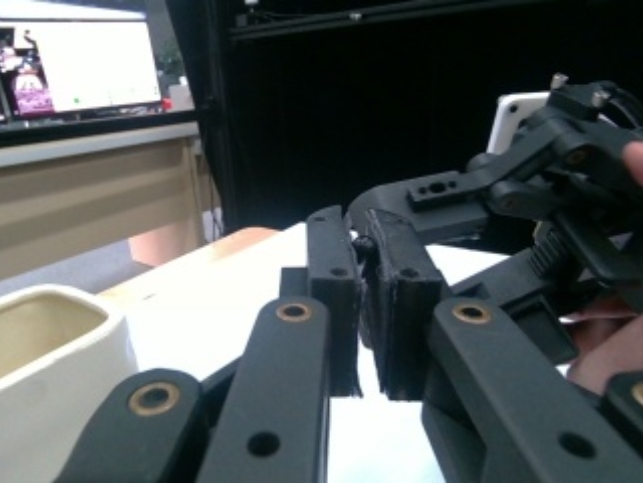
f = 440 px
### How far off is the spot at pixel x=639, y=162 from whoever took this picture, in metres?
Approximately 0.14 metres

### What distance is the spot at pixel x=408, y=168 from the camera at, in metres?
Approximately 1.22 metres

### Can you tell me whether the spot at pixel x=296, y=204 or the spot at pixel x=527, y=166 is closer to the camera?
The spot at pixel x=527, y=166

### How far do you reckon the spot at pixel x=244, y=270 is from the spot at pixel x=639, y=162, in metres?
Approximately 0.41 metres

### How far back from the lens is the spot at pixel x=244, y=270, in metres?
Approximately 0.50 metres

